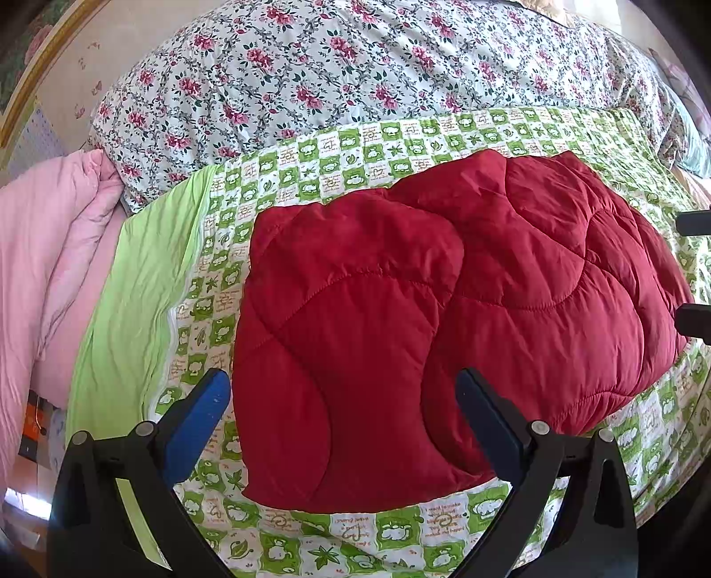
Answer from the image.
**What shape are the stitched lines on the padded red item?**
The stitched lines are curved and wavy.

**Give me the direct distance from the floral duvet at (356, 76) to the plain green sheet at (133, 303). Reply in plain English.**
Roughly 597 millimeters.

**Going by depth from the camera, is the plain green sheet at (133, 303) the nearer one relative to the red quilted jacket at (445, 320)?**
no

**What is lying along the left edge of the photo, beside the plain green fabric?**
Pink bedding

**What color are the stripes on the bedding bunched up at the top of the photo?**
It has flowers, not stripes

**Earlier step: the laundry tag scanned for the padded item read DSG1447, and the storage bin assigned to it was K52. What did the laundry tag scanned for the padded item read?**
The laundry tag read DSG1447.

